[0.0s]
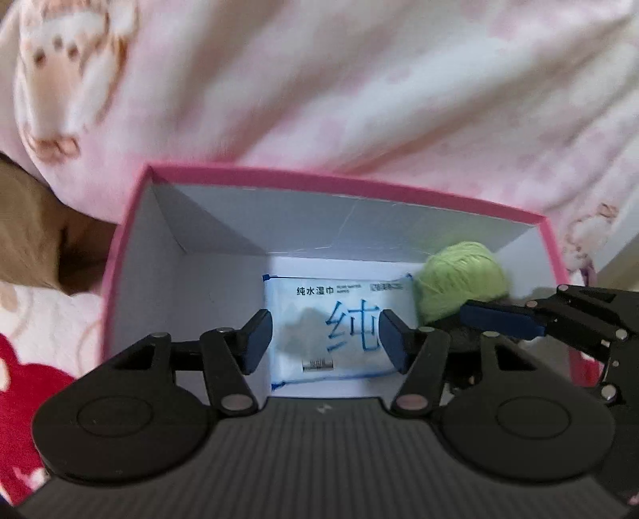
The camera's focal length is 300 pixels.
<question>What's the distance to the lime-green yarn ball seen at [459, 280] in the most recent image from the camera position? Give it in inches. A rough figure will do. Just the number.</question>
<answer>8</answer>
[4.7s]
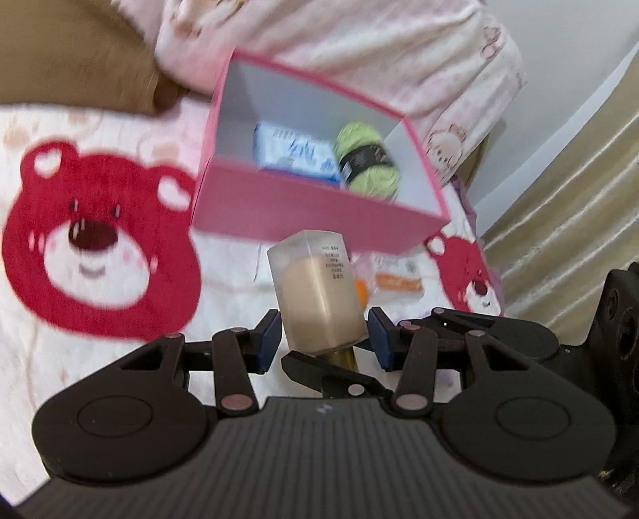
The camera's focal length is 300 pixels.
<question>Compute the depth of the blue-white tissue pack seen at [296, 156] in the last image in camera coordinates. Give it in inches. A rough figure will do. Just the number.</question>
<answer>15</answer>
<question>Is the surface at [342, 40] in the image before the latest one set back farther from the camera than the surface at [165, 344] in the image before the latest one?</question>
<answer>Yes.</answer>
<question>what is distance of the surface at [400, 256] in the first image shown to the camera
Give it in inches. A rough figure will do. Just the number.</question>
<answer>9</answer>
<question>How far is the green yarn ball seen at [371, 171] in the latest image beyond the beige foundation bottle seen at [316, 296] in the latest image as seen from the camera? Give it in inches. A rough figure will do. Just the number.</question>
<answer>9</answer>
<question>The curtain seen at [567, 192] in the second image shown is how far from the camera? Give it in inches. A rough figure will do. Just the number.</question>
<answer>24</answer>
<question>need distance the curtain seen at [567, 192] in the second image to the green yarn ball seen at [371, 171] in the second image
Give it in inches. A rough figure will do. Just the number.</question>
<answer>25</answer>
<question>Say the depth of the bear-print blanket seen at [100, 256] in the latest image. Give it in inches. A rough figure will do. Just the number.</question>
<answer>9</answer>
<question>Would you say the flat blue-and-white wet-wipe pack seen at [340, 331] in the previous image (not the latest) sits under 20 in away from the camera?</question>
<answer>Yes.</answer>
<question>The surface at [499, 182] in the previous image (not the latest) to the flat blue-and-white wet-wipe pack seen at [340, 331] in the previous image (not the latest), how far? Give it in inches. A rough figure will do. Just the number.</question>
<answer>7</answer>
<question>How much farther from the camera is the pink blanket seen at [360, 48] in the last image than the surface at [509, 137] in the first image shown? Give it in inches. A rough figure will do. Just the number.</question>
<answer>7</answer>
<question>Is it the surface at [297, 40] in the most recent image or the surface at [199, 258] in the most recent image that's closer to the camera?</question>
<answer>surface at [199, 258] in the most recent image</answer>
